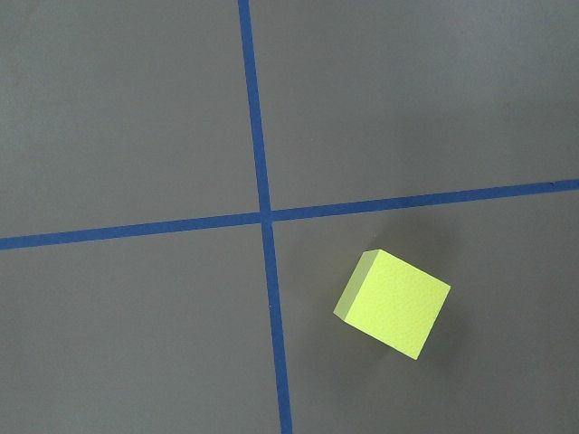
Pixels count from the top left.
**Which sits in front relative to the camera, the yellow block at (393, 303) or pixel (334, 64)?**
The yellow block at (393, 303), by the look of it.

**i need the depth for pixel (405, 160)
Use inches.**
Looks like 15.1 inches.

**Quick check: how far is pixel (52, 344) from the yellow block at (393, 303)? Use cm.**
Estimated: 28.9 centimetres.

